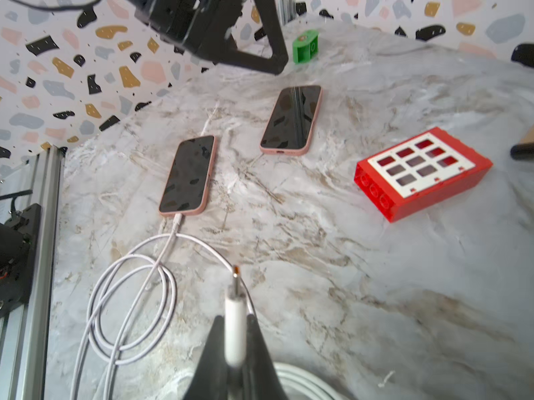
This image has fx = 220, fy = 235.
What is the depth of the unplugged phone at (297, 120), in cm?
37.0
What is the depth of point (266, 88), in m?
0.45
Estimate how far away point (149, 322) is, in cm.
25.3
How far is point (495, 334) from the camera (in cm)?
17.2
